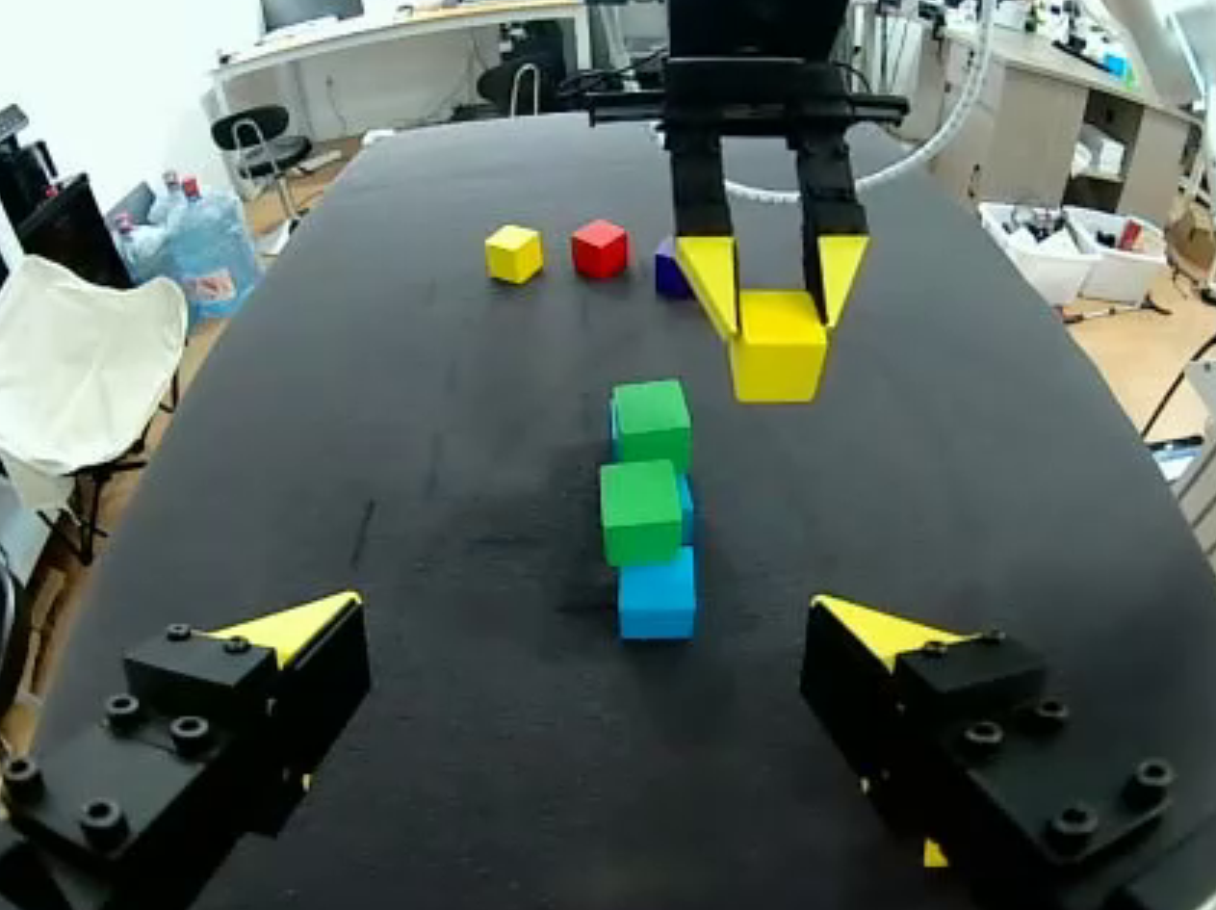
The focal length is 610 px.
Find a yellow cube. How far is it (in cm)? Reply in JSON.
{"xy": [775, 356], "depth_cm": 21.0}
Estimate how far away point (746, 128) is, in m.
0.232
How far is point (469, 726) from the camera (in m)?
0.223
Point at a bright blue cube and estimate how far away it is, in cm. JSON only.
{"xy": [654, 587], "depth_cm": 23.3}
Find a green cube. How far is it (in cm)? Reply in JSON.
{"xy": [642, 501], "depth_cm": 23.2}
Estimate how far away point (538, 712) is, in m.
0.227
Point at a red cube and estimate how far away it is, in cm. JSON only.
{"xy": [602, 247], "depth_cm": 43.0}
